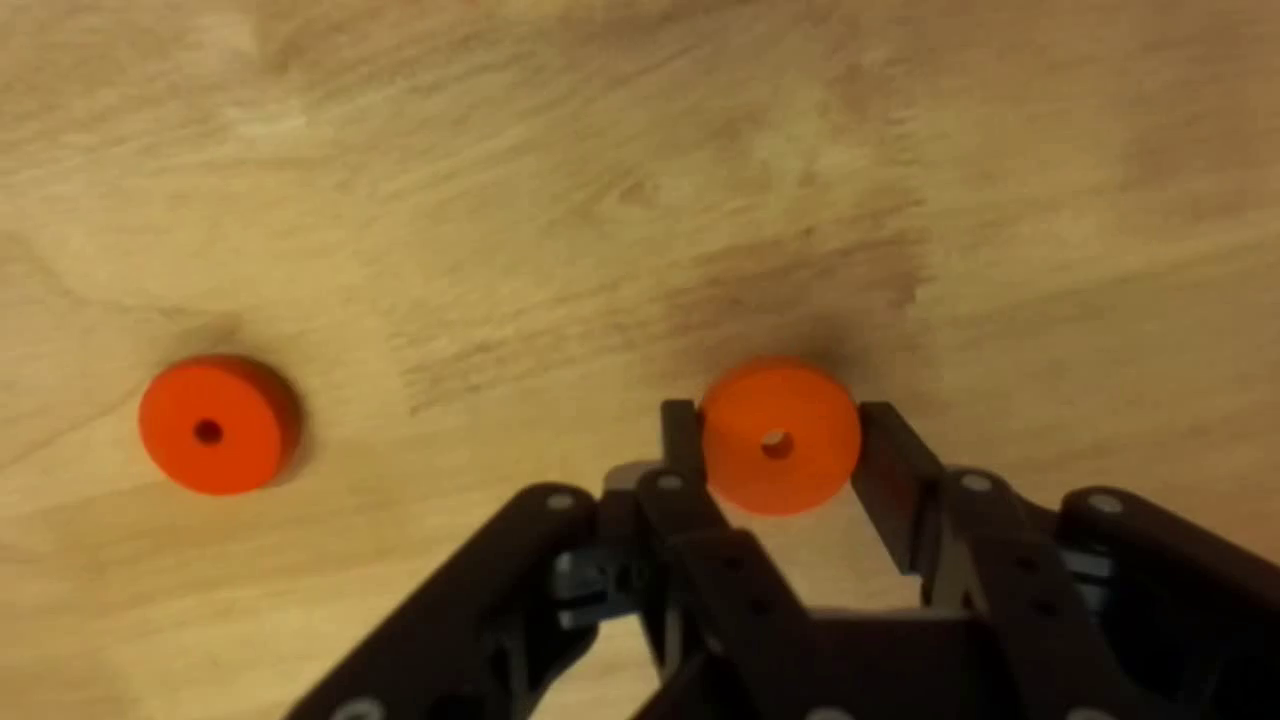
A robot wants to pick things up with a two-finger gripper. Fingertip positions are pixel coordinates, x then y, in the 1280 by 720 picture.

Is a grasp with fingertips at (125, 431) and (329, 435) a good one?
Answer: Yes

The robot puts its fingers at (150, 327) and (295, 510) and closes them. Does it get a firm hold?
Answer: Yes

